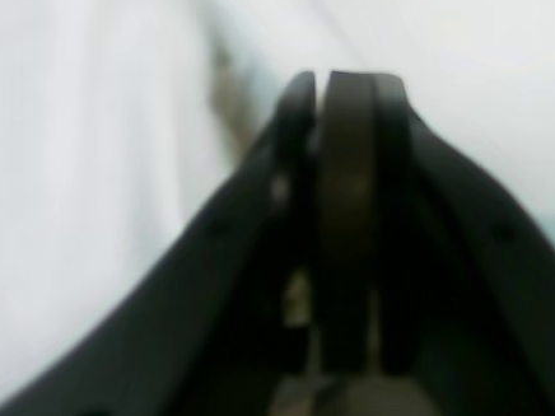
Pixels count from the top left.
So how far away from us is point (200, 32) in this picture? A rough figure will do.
About 15cm.
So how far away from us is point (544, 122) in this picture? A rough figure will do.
About 13cm.
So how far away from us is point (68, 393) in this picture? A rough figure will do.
About 7cm.
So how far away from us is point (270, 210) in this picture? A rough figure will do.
About 9cm.
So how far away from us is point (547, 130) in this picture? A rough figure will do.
About 13cm.
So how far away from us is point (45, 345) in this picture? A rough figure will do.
About 17cm.
